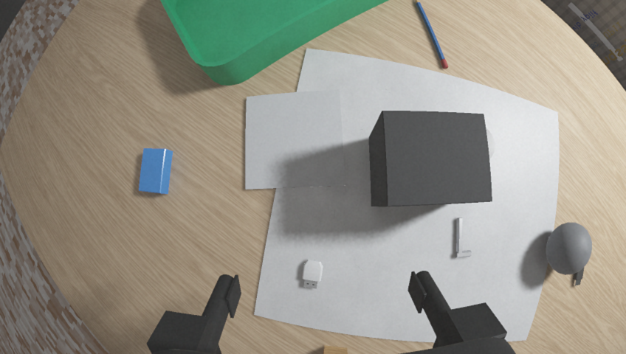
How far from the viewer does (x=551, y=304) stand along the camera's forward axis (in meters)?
0.26

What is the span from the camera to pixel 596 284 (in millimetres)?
252

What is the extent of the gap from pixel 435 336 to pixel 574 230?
212mm

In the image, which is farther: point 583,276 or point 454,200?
point 583,276

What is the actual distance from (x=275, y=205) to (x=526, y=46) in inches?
16.91

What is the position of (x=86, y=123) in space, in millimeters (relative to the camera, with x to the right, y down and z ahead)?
(-367, -87, 341)

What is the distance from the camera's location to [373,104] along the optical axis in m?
0.30

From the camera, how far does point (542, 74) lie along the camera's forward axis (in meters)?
0.29

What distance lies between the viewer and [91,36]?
364 mm

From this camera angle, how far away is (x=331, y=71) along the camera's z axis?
313 mm

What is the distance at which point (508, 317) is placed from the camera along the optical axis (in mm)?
264

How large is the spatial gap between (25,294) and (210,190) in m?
2.46

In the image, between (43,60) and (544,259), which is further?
(43,60)

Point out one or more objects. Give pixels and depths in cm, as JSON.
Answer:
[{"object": "pencil", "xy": [432, 35], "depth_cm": 30.6}, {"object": "box", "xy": [429, 158], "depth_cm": 20.4}, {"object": "block", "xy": [156, 170], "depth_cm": 30.0}, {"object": "plug", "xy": [312, 273], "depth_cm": 28.3}, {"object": "tile", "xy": [294, 140], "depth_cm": 30.5}, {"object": "hex key", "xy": [460, 241], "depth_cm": 27.5}]

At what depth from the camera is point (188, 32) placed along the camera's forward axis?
13.25 inches

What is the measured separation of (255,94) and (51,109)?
1.438 ft

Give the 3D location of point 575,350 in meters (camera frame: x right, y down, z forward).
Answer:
(0.430, 0.285, 0.242)
